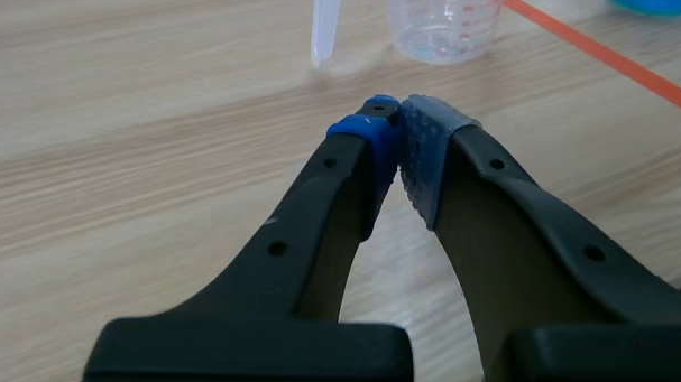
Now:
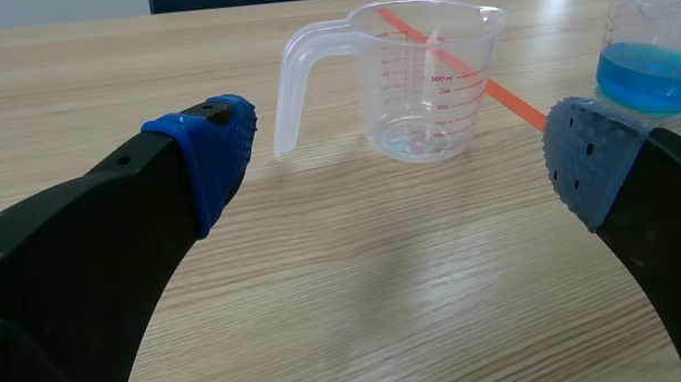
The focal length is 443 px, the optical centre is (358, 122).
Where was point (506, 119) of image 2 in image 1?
[522, 25]
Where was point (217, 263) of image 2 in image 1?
[279, 151]
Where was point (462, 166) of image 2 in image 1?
[485, 66]
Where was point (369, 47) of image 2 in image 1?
out of view
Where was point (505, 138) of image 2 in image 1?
[522, 41]
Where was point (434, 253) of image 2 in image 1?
hidden
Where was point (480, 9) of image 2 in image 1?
out of view
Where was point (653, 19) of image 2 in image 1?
out of view
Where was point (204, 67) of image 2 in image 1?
out of view
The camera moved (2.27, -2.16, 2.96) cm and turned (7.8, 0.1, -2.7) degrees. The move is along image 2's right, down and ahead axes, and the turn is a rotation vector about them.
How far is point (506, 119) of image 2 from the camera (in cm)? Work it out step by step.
In image 1: (522, 25)
Lens distortion: small
Corrected for the turn = (522, 25) rotated by (-7.8, -0.1, 2.7) degrees = (521, 94)
Disparity in y = 94 - 119 = -25 px
Pixels from centre = 94 - 122 = -28 px
Depth = (focal length * move down - pixels from centre * move ahead) / disparity = (443 * (-2.16) - (-28) * 2.96) / (-25) = (-956.88 - (-82.88)) / (-25) = -874 / (-25) = 35.0 cm
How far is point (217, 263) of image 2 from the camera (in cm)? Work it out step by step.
In image 1: (279, 151)
Lens distortion: small
Corrected for the turn = (279, 151) rotated by (-7.8, -0.1, 2.7) degrees = (274, 209)
Disparity in x = 274 - 217 = 57 px
Pixels from centre = 274 - 358 = -84 px
Depth = (focal length * move right - pixels from centre * move ahead) / disparity = (443 * 2.27 - (-84) * 2.96) / 57 = (1005.61 - (-248.64)) / 57 = 1254.25 / 57 = 22.0 cm
